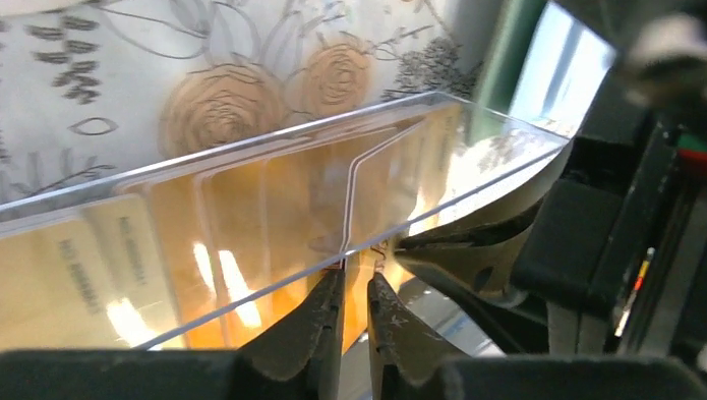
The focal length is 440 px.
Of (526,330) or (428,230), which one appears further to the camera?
(428,230)

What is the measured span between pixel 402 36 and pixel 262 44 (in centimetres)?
5.6

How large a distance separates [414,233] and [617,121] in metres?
0.10

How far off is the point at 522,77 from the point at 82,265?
184 mm

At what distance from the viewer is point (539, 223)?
76 mm

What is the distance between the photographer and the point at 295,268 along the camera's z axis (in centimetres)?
15.0

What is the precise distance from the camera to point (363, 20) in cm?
14.7

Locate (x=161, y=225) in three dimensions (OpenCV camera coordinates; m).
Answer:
(-0.055, 0.007, 0.126)

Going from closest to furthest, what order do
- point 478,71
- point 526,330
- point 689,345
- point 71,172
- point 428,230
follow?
point 689,345 < point 71,172 < point 526,330 < point 428,230 < point 478,71

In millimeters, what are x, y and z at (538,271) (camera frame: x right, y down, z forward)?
(31, 12, 72)

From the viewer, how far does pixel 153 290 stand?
0.426 ft

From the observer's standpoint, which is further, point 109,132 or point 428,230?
point 428,230

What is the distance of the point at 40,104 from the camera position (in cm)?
10.2

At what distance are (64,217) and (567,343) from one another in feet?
0.40

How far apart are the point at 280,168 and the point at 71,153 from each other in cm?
5.6

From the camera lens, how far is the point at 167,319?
0.13 meters

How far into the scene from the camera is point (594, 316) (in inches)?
2.64

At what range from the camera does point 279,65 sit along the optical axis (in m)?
0.14

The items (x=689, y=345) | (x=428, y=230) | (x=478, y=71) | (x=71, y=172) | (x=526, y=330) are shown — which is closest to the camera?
(x=689, y=345)

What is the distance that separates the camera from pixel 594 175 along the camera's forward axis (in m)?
0.09

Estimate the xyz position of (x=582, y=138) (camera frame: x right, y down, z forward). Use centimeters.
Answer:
(4.4, -1.2, 8.3)

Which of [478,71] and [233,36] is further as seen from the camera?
[478,71]

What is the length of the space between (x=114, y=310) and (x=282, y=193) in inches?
2.36
